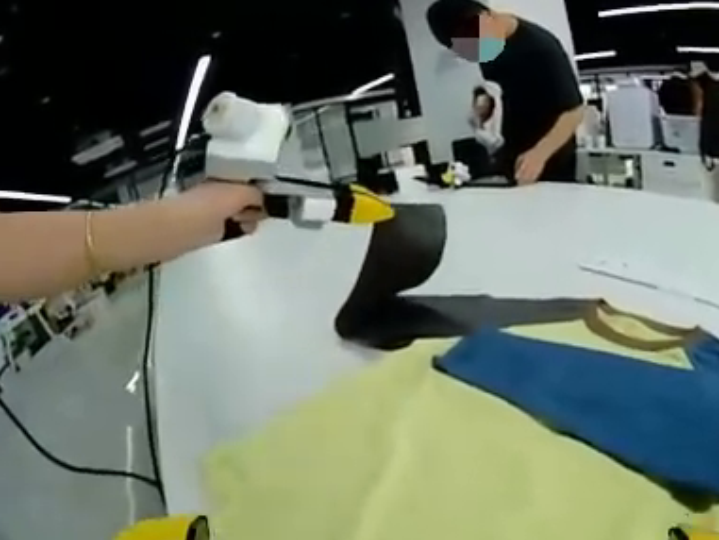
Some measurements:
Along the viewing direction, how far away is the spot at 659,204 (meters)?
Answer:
Looks like 0.710 meters.
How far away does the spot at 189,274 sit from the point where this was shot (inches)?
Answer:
About 46.0 inches.
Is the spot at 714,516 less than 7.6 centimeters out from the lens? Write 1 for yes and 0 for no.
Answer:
0
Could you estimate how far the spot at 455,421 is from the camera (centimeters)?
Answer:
Close to 28.3 centimeters.
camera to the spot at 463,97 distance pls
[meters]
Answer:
I'd say 3.051 meters.
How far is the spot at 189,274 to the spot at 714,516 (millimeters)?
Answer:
My estimate is 1278 millimeters.
